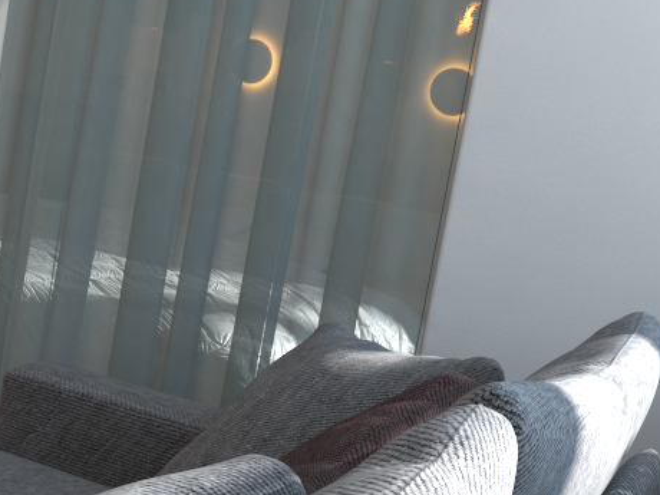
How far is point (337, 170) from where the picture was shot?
7.49 ft

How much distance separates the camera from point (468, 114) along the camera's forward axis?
2195mm

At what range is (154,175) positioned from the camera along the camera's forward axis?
2422 millimetres

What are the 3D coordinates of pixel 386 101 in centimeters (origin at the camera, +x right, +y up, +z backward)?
(10, 26, -225)

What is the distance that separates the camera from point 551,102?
2.14 m

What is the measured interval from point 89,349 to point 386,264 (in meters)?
0.64

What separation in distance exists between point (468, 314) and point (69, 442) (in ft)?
2.33

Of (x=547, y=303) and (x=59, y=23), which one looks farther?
(x=59, y=23)

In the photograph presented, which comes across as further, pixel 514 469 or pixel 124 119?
pixel 124 119

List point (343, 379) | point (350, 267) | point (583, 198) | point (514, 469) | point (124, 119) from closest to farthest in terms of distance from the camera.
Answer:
point (514, 469)
point (343, 379)
point (583, 198)
point (350, 267)
point (124, 119)

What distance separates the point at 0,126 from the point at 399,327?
0.93 m

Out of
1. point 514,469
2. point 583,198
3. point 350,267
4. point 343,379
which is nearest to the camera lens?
point 514,469

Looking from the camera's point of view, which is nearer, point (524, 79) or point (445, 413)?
point (445, 413)

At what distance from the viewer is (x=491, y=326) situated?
219cm

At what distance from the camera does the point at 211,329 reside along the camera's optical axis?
7.82ft

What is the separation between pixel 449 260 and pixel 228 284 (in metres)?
0.43

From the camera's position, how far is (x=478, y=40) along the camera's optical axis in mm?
2282

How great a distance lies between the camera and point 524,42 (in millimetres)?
2156

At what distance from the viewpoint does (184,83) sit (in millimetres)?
2392

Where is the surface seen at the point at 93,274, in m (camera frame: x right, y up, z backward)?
(-0.47, -0.05, -2.48)

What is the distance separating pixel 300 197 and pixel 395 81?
27 centimetres

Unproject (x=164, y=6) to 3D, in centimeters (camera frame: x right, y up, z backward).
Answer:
(-32, 46, -240)

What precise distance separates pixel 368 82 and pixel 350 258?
0.31 metres
